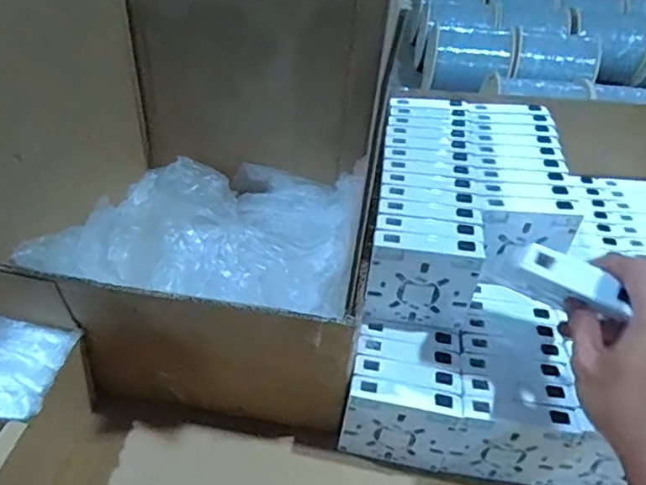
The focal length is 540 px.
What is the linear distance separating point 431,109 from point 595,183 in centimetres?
22.7

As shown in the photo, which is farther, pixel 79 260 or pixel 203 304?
pixel 79 260

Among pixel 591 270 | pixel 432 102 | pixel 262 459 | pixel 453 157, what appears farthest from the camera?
pixel 432 102

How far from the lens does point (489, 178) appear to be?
523 mm

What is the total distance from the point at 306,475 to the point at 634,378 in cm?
25.3

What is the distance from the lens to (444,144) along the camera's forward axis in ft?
1.833

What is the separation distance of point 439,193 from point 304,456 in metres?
0.259

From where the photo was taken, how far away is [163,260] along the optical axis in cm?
49.3

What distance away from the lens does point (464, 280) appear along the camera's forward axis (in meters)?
0.456

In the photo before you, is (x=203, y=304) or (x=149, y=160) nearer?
(x=203, y=304)

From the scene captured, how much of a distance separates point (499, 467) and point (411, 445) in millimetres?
76

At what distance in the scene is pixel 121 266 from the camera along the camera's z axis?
51.4 cm

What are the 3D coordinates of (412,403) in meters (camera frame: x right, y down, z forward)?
(0.068, 0.126, 0.437)

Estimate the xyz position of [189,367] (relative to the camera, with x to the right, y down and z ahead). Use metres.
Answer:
(-0.117, 0.109, 0.466)

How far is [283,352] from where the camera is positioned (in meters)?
0.435

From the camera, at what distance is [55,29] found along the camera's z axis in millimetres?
462

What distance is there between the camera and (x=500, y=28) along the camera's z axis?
250.9 centimetres

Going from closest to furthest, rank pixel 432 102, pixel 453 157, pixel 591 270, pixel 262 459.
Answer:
1. pixel 591 270
2. pixel 262 459
3. pixel 453 157
4. pixel 432 102

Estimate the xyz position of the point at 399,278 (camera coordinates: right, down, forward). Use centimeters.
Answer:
(6.3, 3.0, 46.3)

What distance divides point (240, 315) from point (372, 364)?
122 mm

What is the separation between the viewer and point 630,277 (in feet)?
1.277

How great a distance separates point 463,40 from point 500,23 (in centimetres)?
25.6

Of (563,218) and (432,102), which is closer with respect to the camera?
(563,218)
